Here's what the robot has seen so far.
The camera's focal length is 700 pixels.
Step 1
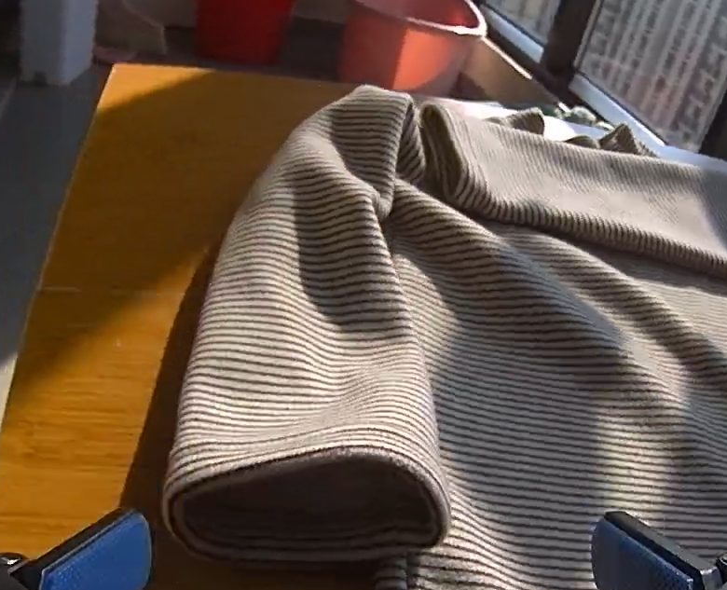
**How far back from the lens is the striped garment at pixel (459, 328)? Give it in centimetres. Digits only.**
30.0

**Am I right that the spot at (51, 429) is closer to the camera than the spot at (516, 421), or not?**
Yes

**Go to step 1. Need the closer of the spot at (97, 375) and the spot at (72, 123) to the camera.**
spot at (97, 375)

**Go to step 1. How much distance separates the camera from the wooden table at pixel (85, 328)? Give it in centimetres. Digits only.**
27.0

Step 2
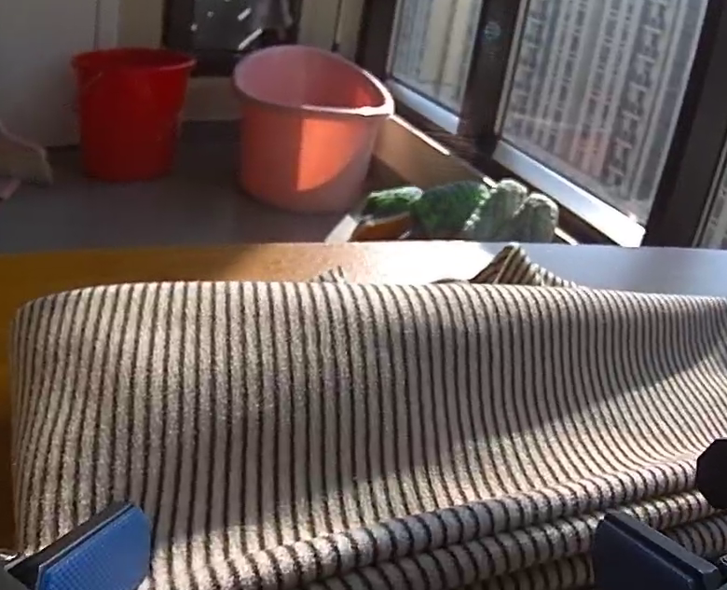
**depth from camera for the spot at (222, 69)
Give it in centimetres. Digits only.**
213.1

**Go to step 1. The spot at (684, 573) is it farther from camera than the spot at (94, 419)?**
No

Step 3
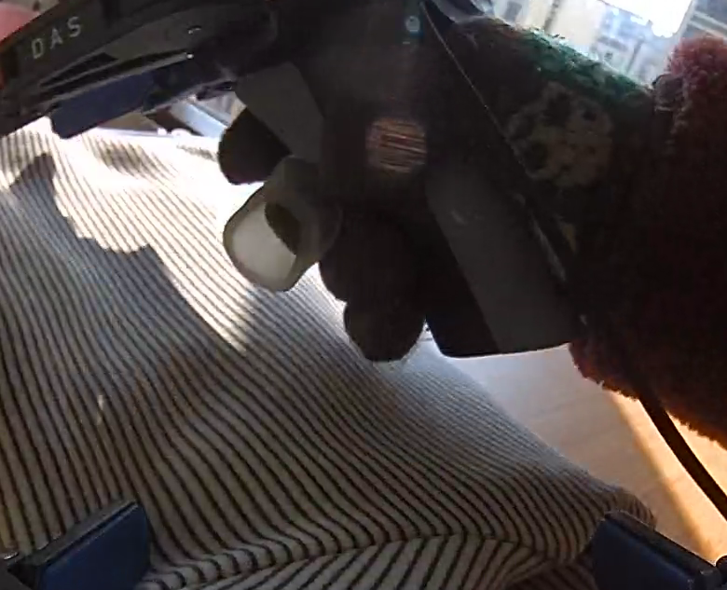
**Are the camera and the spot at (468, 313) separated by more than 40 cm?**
No

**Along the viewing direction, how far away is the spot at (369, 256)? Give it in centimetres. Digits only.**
18.5

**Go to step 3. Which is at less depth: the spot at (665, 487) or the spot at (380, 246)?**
spot at (380, 246)

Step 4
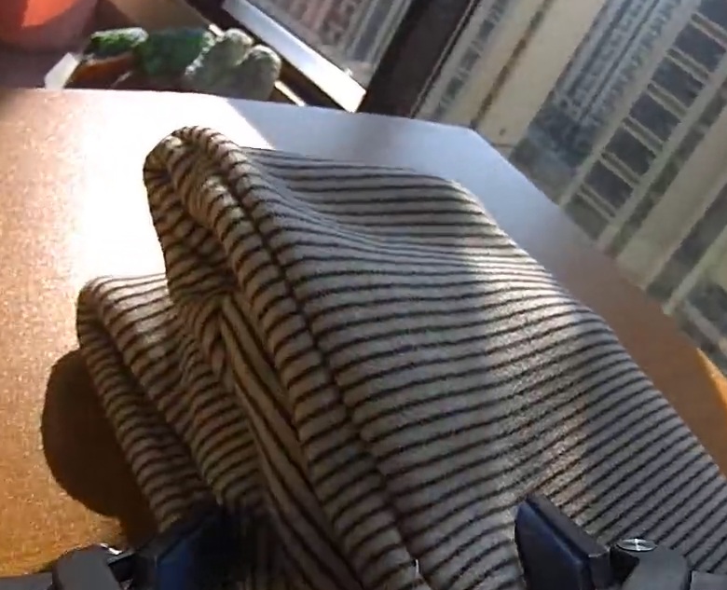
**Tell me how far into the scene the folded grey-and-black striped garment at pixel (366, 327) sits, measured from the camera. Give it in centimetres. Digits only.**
12.5

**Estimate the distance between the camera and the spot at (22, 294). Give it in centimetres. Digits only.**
21.3

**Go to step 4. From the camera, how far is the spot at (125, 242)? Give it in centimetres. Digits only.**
25.6

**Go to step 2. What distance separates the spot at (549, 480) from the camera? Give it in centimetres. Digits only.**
16.2

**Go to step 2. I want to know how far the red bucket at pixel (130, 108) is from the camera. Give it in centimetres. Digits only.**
171.0

